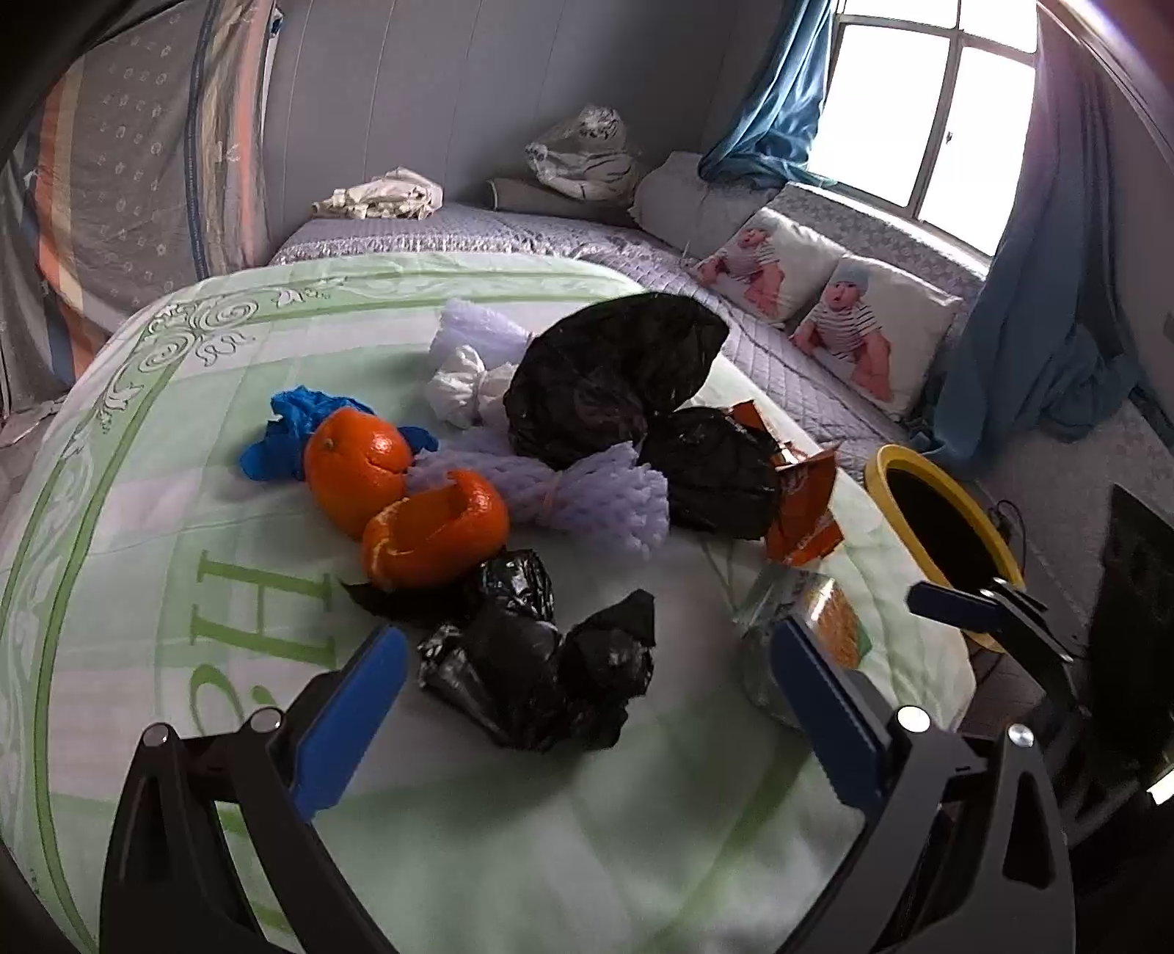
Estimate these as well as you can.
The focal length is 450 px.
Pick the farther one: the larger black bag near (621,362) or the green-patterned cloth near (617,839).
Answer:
The larger black bag is farther.
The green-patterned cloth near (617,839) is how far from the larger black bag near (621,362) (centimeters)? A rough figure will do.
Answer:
About 22 cm, straight-line.
